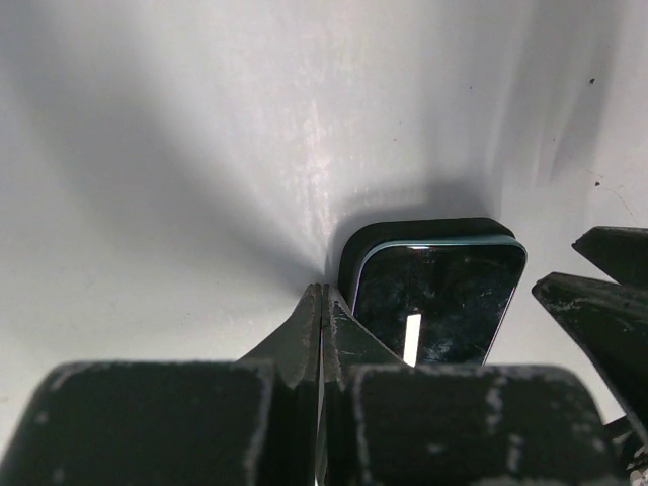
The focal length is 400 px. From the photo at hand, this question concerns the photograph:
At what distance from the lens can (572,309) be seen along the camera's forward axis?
130 mm

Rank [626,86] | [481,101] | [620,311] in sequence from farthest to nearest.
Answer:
[626,86] > [481,101] > [620,311]

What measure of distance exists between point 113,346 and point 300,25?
0.119m

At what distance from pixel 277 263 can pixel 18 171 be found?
79mm

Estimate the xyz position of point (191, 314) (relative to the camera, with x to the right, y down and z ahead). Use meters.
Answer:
(-0.047, 0.026, 0.140)

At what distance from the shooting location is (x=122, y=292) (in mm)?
127

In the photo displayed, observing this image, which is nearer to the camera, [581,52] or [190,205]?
[190,205]

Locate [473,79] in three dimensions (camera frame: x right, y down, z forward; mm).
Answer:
(51, -56, 135)

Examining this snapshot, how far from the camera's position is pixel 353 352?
0.275 ft

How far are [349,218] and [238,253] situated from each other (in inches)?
1.63

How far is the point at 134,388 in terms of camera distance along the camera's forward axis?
0.109ft

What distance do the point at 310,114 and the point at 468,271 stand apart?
8.5cm

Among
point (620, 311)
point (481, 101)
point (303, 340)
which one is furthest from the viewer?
point (481, 101)

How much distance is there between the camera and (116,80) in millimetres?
101

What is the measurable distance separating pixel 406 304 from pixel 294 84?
0.089m

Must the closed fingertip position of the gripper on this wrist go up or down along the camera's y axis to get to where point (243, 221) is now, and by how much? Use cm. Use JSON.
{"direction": "up", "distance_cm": 2.5}

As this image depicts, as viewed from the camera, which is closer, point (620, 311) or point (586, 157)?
point (620, 311)

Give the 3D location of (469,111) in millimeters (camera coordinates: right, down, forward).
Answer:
(52, -46, 140)

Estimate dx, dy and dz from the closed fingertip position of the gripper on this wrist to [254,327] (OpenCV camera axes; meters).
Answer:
(-0.025, 0.015, 0.002)

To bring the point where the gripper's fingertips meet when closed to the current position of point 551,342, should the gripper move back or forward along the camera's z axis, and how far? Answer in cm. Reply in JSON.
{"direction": "forward", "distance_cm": 8.2}

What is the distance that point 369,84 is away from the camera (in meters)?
0.124

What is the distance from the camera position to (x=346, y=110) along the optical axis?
0.410ft

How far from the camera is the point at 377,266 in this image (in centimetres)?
14.2

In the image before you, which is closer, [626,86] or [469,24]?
[469,24]

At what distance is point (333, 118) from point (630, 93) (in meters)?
0.133

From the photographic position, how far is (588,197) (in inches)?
7.26

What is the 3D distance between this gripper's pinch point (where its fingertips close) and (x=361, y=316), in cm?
2.0
